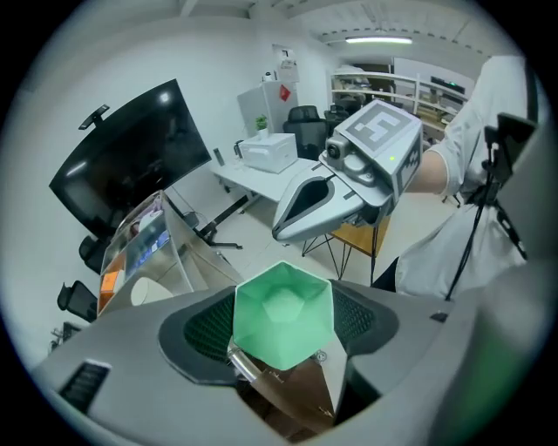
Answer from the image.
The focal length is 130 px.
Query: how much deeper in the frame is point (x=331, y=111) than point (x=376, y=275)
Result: Close to 916 mm.
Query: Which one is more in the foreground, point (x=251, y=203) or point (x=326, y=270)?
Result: Should be point (x=326, y=270).
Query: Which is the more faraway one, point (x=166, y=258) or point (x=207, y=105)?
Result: My answer is point (x=207, y=105).
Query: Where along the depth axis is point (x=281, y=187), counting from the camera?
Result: Approximately 911 mm.
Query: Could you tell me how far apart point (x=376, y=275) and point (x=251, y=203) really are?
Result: Close to 1865 mm.
